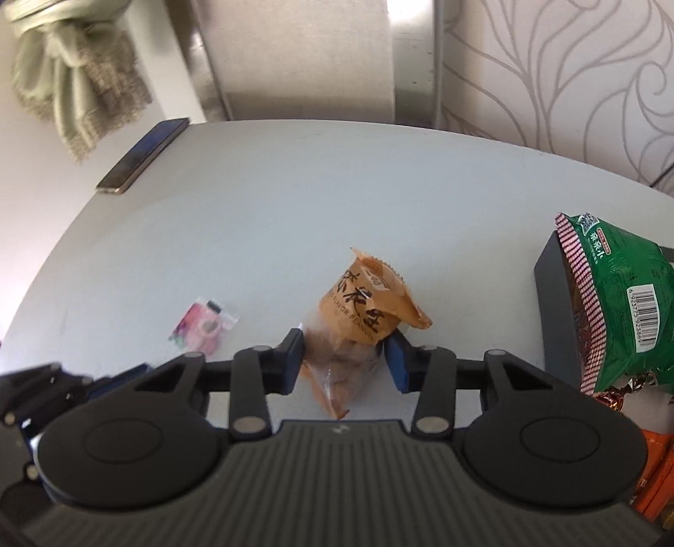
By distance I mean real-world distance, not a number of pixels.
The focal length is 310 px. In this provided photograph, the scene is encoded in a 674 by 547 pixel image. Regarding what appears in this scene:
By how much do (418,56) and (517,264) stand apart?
260mm

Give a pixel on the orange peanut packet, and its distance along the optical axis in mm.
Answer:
(362, 319), 120 mm

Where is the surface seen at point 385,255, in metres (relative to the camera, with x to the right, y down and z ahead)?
(0.031, -0.005, 0.219)

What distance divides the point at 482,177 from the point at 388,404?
21.1cm

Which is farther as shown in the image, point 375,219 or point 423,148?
point 423,148

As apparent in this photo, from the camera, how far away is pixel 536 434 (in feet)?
0.153

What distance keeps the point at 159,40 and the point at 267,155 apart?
0.374m

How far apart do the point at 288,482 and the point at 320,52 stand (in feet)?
1.403

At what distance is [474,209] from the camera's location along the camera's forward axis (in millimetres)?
235

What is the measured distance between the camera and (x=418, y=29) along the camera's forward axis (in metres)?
0.268

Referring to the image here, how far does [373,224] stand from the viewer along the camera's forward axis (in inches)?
9.39

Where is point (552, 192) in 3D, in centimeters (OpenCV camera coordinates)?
(19.6, -6.5, 23.9)

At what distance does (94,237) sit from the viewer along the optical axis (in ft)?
0.929

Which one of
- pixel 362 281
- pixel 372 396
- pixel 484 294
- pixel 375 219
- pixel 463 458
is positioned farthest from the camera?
pixel 375 219

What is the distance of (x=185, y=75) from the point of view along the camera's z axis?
0.445 m

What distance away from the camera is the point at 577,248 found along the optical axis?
13.9cm

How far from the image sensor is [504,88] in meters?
0.335

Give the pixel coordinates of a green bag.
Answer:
(619, 294)

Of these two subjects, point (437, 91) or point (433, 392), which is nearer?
point (433, 392)
